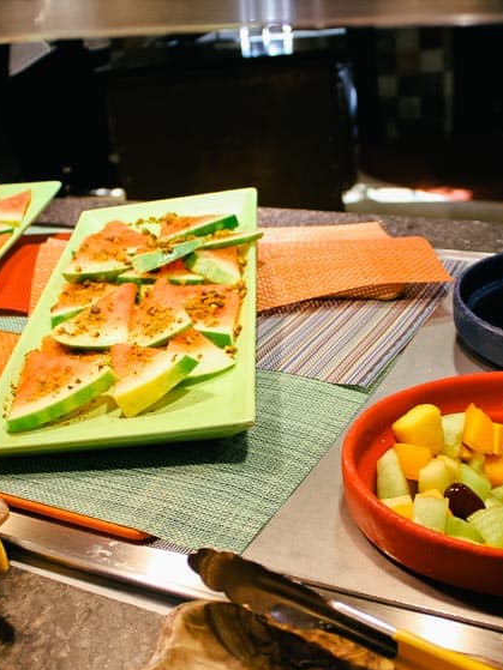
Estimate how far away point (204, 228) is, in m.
1.470
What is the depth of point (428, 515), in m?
0.802
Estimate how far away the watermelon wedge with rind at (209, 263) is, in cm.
135.4
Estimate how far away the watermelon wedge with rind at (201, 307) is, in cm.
123.8
